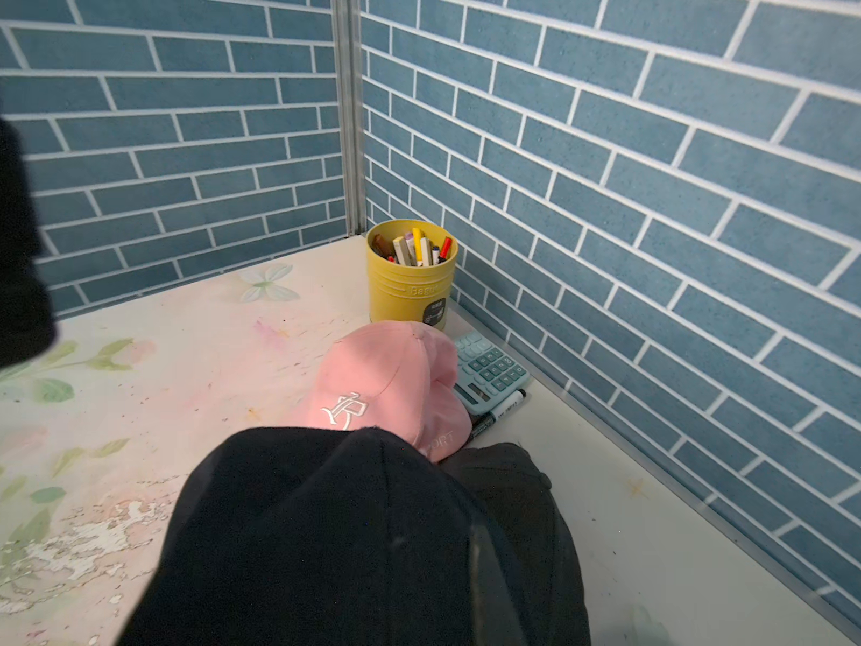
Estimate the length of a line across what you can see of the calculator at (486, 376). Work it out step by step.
True span ≈ 11.2 cm
Edge pixels: (458, 339), (503, 398)
Span in the image = √((503 - 458)² + (398 - 339)²) = 74 px
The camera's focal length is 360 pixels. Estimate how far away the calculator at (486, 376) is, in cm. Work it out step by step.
Distance = focal length × true span / span in the image = 360 × 11.2 / 74 = 54.5 cm
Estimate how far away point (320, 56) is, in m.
0.611
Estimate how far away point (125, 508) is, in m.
0.348
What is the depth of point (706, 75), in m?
0.314
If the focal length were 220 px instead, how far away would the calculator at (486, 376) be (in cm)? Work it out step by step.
Distance = focal length × true span / span in the image = 220 × 11.2 / 74 = 33.3 cm
